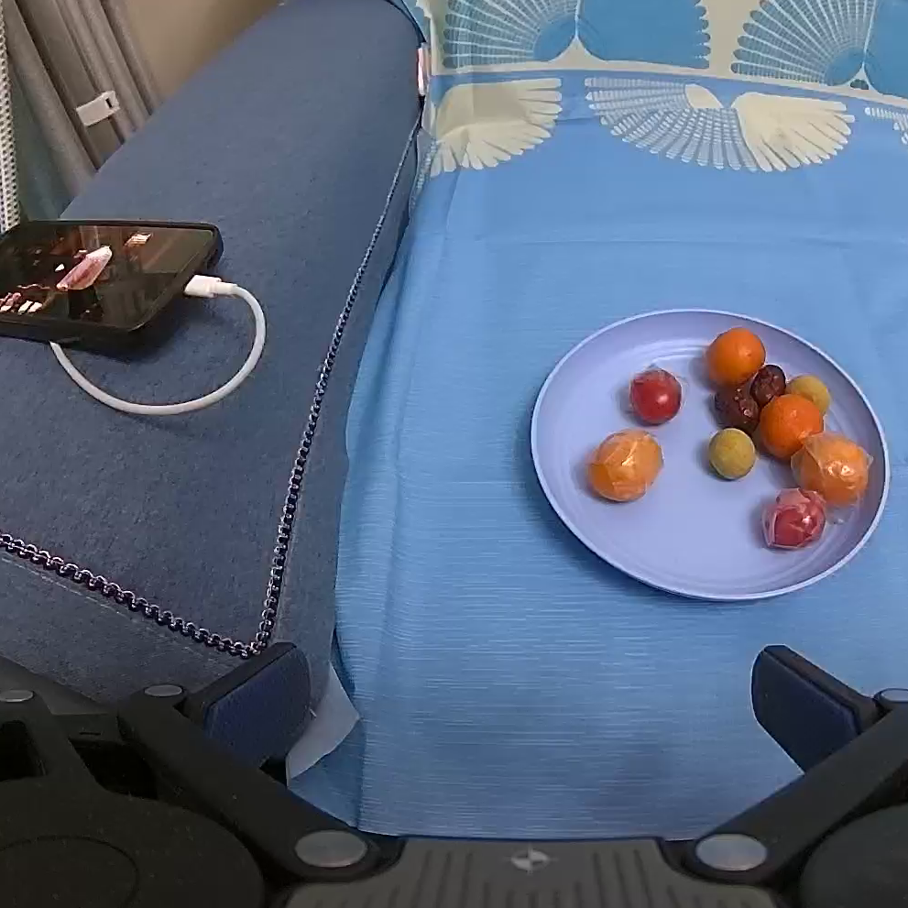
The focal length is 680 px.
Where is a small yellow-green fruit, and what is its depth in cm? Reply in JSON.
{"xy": [730, 450], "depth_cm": 35.2}
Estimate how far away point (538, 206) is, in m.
0.525
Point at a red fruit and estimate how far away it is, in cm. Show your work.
Location: (654, 392)
Edge pixels: (651, 368), (659, 423)
Apparent size = √((659 - 651)² + (423 - 368)²) = 56 px
Physical size ≈ 3.1 cm
Distance = focal length · physical size / apparent size = 680 · 3.1 / 56 = 37.6 cm
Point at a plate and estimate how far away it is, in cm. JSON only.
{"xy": [690, 537], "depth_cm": 34.4}
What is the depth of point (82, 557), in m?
0.207
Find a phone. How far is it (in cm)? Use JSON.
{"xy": [89, 285], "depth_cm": 24.7}
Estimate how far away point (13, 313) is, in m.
0.236
